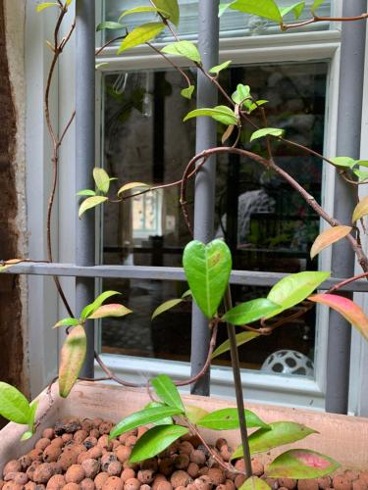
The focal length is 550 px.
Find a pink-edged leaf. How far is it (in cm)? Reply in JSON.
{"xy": [301, 465], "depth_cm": 54.2}
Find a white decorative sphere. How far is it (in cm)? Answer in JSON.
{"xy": [289, 364], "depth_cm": 105.6}
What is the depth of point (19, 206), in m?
0.914
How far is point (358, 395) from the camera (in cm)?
85.7
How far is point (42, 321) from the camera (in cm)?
94.0
